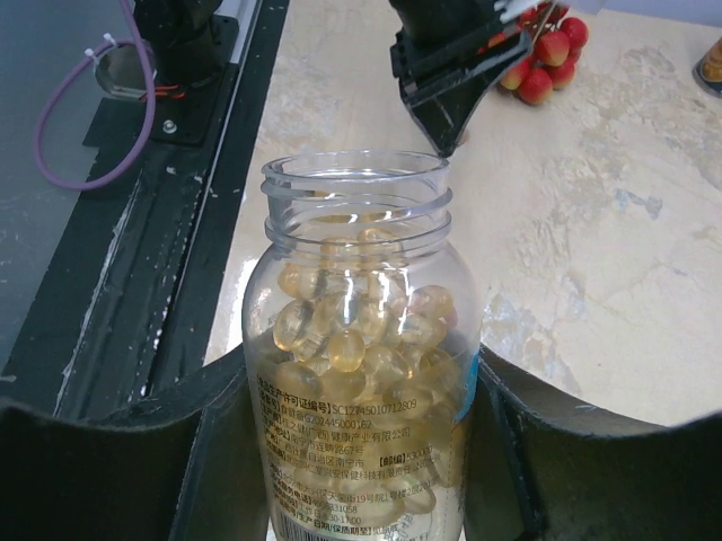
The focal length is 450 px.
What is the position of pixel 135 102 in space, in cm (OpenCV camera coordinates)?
(-25.2, -18.9, 47.3)

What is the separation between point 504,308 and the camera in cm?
42.9

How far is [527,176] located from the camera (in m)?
0.500

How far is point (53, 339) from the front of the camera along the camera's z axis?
0.364 meters

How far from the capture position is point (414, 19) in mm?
313

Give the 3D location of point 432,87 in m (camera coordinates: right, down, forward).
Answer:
(0.048, -0.146, 0.340)

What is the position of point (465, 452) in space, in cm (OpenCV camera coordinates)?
(2.2, 4.1, 10.3)

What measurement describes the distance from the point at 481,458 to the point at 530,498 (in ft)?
0.097

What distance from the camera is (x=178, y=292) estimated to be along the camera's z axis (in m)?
0.403

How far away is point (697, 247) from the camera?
48.6 centimetres

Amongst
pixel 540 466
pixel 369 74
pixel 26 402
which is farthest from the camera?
pixel 369 74

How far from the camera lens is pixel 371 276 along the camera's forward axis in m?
0.073

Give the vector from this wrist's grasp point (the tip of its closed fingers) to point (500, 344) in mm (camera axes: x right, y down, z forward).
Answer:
(123, 45, 264)

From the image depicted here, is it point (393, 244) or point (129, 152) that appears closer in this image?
point (393, 244)

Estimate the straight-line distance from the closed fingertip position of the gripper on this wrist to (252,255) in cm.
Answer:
29.9

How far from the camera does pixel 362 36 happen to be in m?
0.566

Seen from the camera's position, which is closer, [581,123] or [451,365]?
[451,365]

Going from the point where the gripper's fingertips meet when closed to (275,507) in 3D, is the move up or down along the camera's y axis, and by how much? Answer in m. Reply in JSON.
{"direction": "down", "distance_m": 0.034}

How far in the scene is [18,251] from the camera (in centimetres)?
39.2

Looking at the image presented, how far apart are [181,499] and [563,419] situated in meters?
0.059

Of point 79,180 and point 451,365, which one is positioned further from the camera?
point 79,180

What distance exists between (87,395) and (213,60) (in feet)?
1.176

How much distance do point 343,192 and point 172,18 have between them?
42.5 cm

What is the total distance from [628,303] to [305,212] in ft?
1.530

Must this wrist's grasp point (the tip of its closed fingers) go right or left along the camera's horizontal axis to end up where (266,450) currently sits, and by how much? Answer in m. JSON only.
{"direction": "left", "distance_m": 0.020}

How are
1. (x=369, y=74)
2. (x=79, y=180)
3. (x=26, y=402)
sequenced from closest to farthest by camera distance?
(x=26, y=402)
(x=79, y=180)
(x=369, y=74)

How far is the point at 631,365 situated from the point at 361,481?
0.425 m
